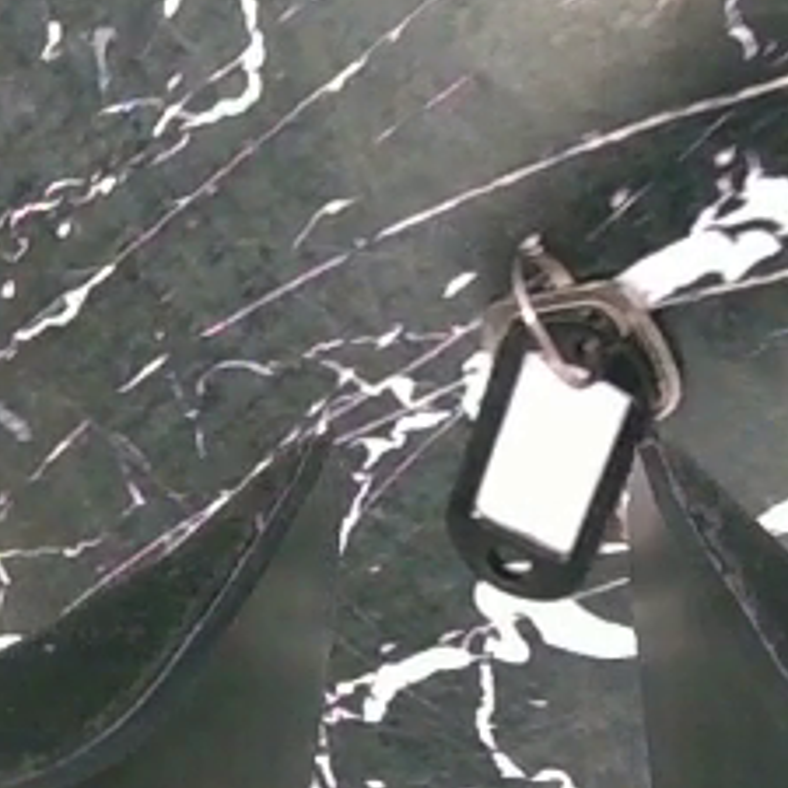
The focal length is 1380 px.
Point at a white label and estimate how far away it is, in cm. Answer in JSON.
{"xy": [558, 429], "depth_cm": 17.8}
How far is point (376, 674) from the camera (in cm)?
21.6
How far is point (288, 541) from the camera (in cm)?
11.4
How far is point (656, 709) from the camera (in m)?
0.13
